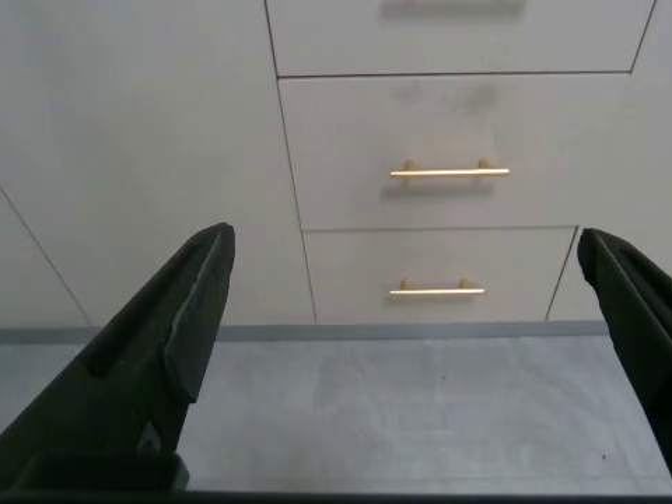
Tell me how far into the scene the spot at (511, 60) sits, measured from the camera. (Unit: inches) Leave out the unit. 19.2
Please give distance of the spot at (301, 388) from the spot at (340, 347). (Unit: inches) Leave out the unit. 3.7
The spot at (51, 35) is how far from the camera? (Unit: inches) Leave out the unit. 19.7
